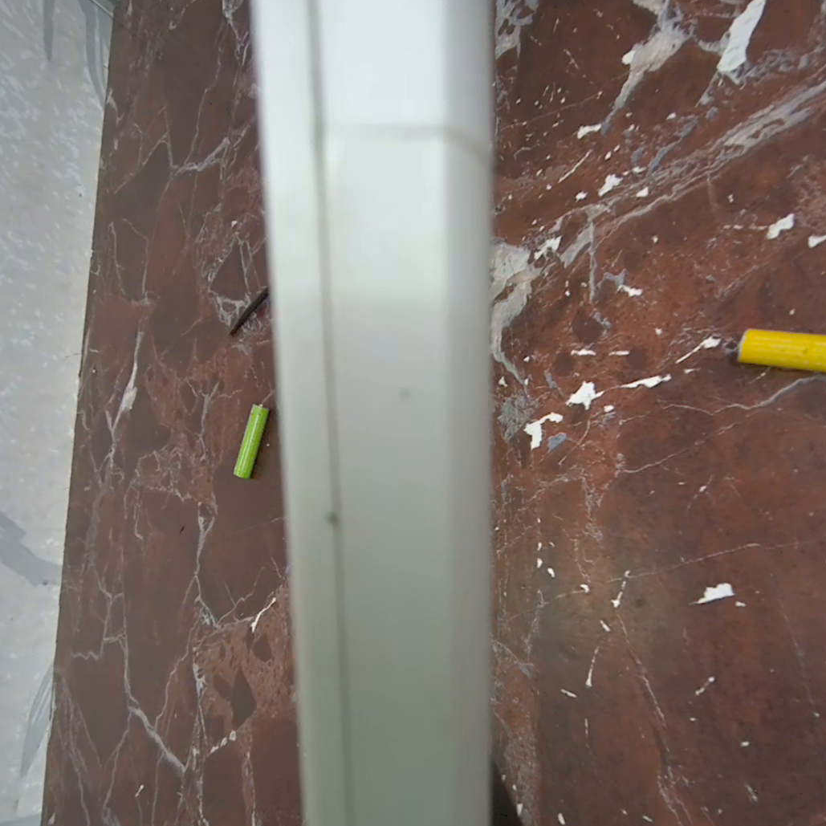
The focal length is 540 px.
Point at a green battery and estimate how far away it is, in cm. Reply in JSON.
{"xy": [260, 413], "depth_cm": 33.1}
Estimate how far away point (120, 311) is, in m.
0.484
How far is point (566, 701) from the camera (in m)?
0.206
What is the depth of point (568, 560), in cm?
21.2
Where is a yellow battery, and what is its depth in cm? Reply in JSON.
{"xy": [785, 349], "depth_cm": 17.1}
